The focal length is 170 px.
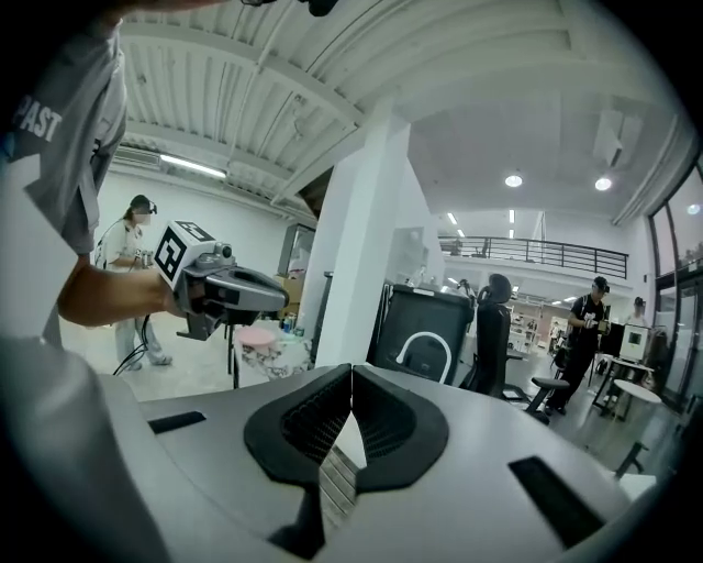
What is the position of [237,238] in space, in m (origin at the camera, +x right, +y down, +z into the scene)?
(-2.323, -0.883, 2.902)

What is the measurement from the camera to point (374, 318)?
989mm

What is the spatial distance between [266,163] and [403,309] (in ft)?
8.81

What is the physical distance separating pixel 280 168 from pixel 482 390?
3298 millimetres

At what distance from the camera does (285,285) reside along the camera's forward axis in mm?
1641

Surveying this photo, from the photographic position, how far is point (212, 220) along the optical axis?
2.55 metres

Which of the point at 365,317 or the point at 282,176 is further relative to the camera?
the point at 282,176

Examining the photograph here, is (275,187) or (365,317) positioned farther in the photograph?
(275,187)

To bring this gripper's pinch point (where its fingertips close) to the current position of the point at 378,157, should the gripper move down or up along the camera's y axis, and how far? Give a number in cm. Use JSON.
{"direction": "up", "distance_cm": 79.3}

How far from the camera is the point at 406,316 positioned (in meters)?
1.05

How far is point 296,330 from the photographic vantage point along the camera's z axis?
41.62 inches

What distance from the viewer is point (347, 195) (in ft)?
5.40

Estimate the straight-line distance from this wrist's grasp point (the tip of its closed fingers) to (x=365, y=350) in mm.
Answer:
963

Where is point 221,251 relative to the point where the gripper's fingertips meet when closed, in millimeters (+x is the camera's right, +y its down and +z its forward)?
(-178, -96, 89)

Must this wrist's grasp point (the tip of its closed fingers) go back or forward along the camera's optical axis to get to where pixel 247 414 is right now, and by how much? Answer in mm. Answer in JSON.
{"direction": "back", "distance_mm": 63}

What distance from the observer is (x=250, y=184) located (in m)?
2.63

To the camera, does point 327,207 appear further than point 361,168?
Yes

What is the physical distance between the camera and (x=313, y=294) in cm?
161.5

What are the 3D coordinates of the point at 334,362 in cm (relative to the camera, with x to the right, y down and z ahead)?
(-10.3, 44.3, 86.1)

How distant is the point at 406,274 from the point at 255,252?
2977 mm

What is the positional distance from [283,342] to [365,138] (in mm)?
1800

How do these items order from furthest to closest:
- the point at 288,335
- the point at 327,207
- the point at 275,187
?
the point at 275,187 → the point at 327,207 → the point at 288,335

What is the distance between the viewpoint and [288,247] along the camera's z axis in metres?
2.40

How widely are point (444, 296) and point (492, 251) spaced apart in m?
5.30

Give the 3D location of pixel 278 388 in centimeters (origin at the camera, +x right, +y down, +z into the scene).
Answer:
(-3.5, 5.0, 6.6)

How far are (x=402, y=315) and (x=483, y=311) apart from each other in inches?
19.89

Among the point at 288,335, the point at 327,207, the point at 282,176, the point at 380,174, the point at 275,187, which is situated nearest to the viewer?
the point at 380,174
